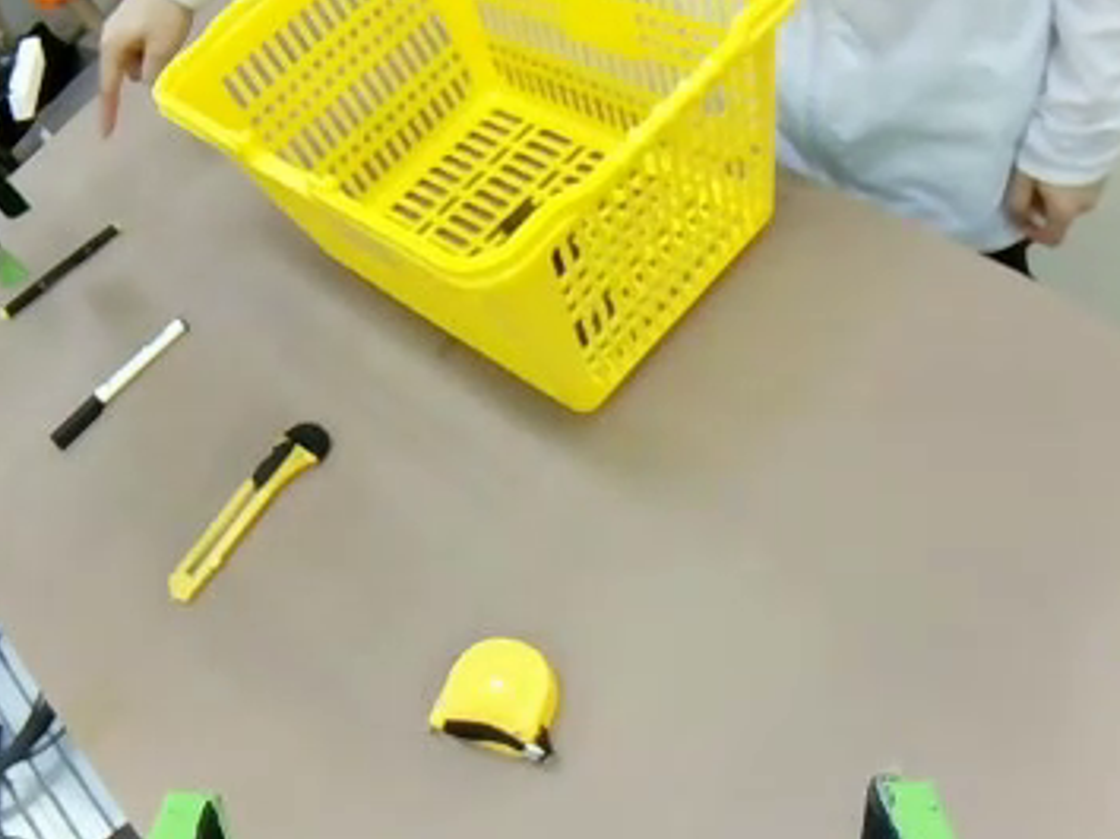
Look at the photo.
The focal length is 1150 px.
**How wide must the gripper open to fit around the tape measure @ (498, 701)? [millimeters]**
62 millimeters

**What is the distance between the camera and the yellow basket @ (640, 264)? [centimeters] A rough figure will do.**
62 centimeters

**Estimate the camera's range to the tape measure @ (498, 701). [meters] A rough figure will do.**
0.59 meters

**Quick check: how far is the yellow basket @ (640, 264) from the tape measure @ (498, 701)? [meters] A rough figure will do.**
0.24 meters

